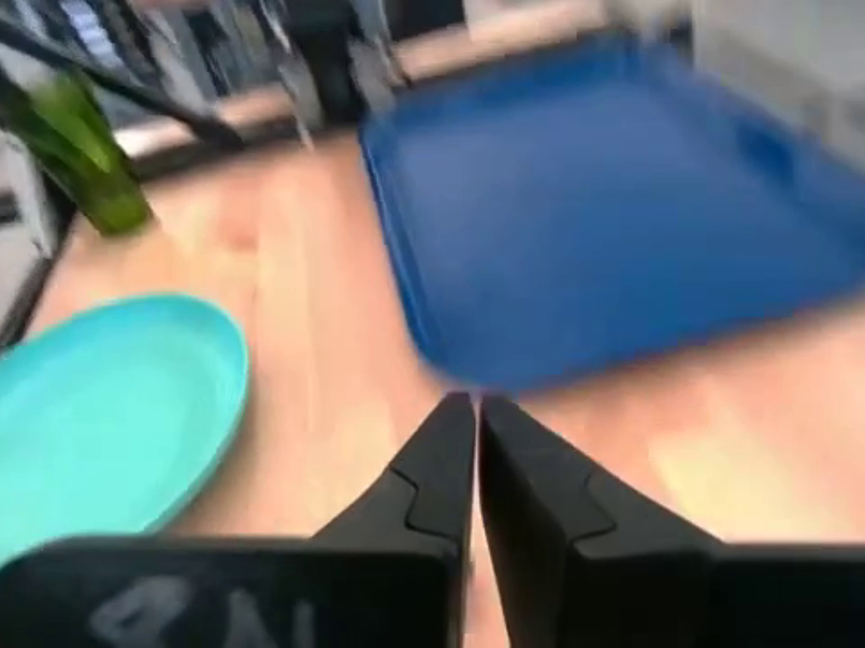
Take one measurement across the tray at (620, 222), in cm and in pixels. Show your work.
Real span ≈ 36.0 cm
Edges: (392, 263), (809, 142)
Span in the image = √((809 − 392)² + (263 − 142)²) = 434 px
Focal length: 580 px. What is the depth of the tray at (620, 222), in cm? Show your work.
Distance from the camera = focal length × real span ÷ span in the image = 580 × 36.0 ÷ 434 = 48.1 cm
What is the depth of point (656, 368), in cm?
36.4
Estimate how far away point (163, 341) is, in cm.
47.9
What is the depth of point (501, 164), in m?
0.571
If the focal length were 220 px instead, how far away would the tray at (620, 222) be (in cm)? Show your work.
Distance from the camera = focal length × real span ÷ span in the image = 220 × 36.0 ÷ 434 = 18.2 cm
